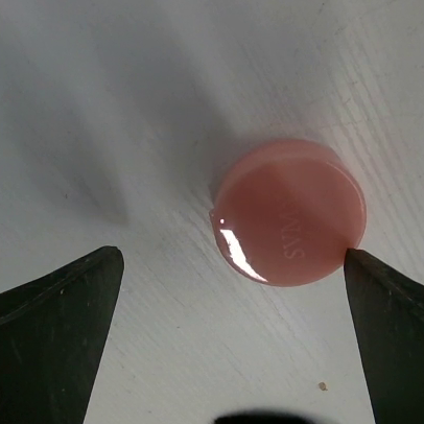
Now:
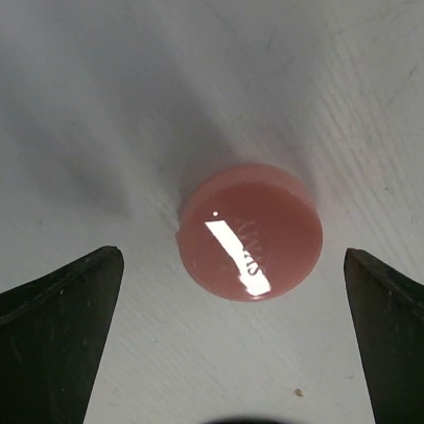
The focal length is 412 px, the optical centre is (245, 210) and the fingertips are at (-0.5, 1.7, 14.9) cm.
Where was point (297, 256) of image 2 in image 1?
[340, 237]
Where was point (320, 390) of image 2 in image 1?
[345, 384]
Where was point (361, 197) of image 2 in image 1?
[405, 180]
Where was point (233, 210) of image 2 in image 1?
[269, 189]
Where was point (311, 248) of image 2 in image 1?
[356, 229]
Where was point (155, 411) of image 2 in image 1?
[172, 401]
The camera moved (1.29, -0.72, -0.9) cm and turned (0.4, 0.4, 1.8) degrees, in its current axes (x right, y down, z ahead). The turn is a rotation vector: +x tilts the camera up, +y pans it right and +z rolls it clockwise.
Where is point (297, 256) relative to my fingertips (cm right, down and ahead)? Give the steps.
In image 1: (340, 237)
Lens distortion: small
Corrected for the turn = (340, 237) rotated by (-0.4, -0.4, -1.8) degrees = (338, 237)
Parallax in x = 338 - 297 = 41 px
Pixels from centre = 338 - 245 = 93 px
Depth = (focal length · move right - pixels from centre · move ahead) / parallax = (412 · 1.29 - 93 · (-0.9)) / 41 = (531.48 - (-83.7)) / 41 = 615.18 / 41 = 15.0 cm
Right of the camera = (x - centre x) · depth / focal length = (297 - 245) · 15.0 / 412 = 1.9 cm
Down from the camera = (y - centre y) · depth / focal length = (256 - 210) · 15.0 / 412 = 1.7 cm
Offset = (right, down, depth) - fingertips = (1.9, 1.7, 15.0) - (-0.5, 1.7, 14.9) = (2.4, 0.0, 0.1) cm
Is that point where the fingertips would close? maybe
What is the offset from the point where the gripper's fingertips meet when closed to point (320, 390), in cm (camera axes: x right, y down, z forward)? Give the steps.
In image 1: (345, 384)
Lens distortion: small
Corrected for the turn = (345, 384) rotated by (-0.4, -0.4, -1.8) degrees = (348, 384)
Parallax in x = 348 - 320 = 28 px
Pixels from centre = 348 - 245 = 103 px
Depth = (focal length · move right - pixels from centre · move ahead) / parallax = (412 · 1.29 - 103 · (-0.9)) / 28 = (531.48 - (-92.7)) / 28 = 624.18 / 28 = 22.3 cm
Right of the camera = (x - centre x) · depth / focal length = (320 - 245) · 22.3 / 412 = 4.1 cm
Down from the camera = (y - centre y) · depth / focal length = (390 - 210) · 22.3 / 412 = 9.7 cm
Offset = (right, down, depth) - fingertips = (4.1, 9.7, 22.3) - (-0.5, 1.7, 14.9) = (4.6, 8.0, 7.4) cm
Is that point where the fingertips would close? no
